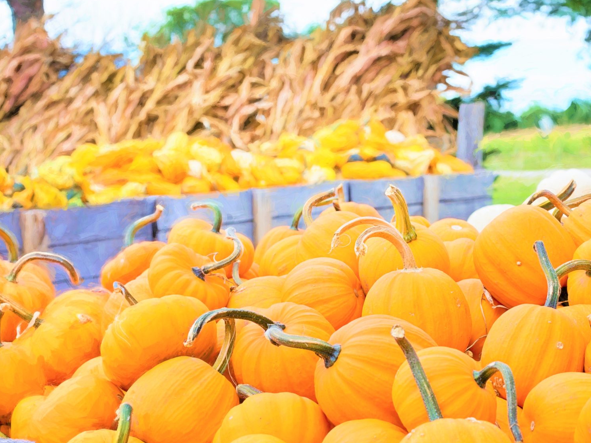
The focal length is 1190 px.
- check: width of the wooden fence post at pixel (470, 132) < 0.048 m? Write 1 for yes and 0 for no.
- 0
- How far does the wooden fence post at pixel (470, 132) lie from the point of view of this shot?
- 4.02 m.
